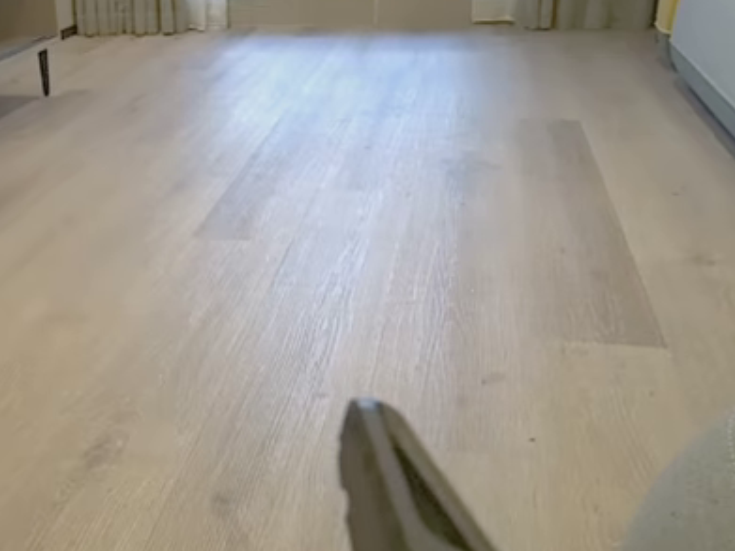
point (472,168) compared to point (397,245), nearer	point (397,245)
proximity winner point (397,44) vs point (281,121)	point (281,121)
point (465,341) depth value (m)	1.30
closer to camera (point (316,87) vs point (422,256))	point (422,256)
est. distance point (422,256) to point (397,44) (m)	1.94
